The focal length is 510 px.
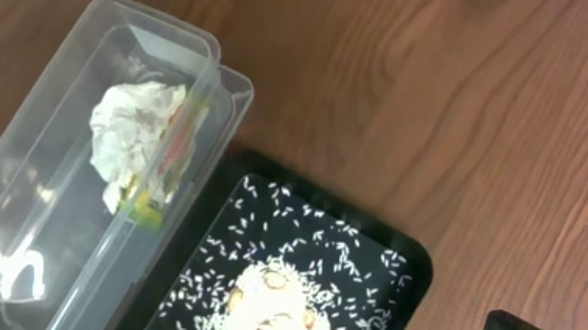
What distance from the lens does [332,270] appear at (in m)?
0.421

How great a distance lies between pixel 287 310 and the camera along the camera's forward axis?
1.363 ft

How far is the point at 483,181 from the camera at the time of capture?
17.00 inches

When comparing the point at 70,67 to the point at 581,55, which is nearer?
the point at 70,67

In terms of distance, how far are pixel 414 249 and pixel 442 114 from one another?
120 mm

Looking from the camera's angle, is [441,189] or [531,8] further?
[531,8]

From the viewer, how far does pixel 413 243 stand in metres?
0.416

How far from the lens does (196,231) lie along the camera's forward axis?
44.4cm

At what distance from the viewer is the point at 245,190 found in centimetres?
45.0

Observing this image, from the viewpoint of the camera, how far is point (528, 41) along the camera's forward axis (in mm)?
463

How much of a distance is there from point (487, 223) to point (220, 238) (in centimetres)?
21.7

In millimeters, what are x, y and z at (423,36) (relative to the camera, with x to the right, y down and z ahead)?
(114, -115, 477)

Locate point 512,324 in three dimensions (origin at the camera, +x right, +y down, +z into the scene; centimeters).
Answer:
(3.7, 2.7, 9.1)

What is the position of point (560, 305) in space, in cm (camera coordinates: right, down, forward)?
(19.3, 10.4, 39.9)

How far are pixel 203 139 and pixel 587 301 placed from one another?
1.048ft

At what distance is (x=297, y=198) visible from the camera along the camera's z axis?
1.452 ft

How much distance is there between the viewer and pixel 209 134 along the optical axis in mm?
448

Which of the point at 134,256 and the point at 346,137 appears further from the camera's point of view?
the point at 346,137

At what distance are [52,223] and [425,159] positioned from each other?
34.5 cm

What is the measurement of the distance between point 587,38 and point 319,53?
219 millimetres

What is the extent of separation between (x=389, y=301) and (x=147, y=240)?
20.6 centimetres
